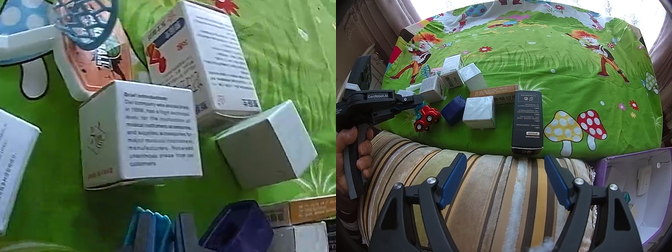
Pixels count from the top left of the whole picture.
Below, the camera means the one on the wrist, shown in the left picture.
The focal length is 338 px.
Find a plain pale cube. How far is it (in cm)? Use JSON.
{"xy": [266, 144], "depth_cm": 18.6}
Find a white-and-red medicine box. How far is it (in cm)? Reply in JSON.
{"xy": [200, 62], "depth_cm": 16.3}
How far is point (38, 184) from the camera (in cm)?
14.5
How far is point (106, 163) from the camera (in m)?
0.13
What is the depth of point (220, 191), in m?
0.20
